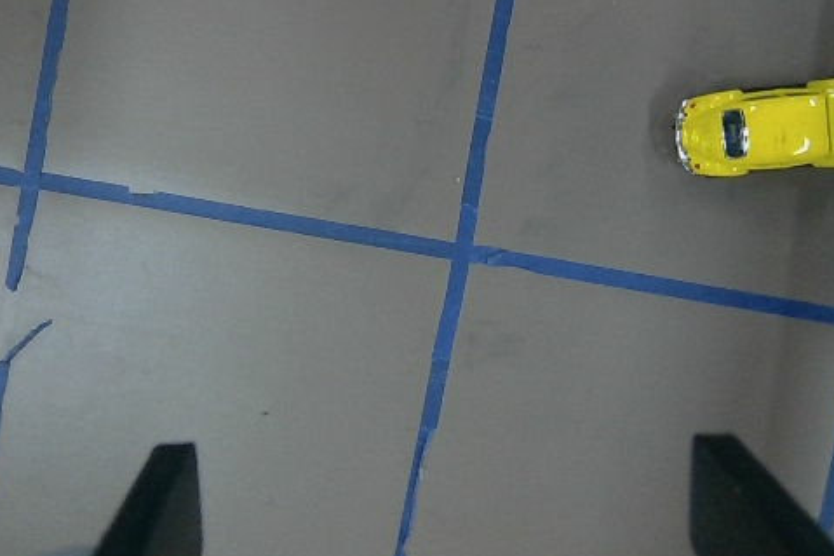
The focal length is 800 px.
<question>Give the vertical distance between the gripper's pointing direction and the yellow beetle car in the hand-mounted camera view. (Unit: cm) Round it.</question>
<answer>up 5</answer>
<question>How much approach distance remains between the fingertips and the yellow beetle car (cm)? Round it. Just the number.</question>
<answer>27</answer>
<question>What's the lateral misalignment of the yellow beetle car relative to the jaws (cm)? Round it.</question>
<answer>right 22</answer>
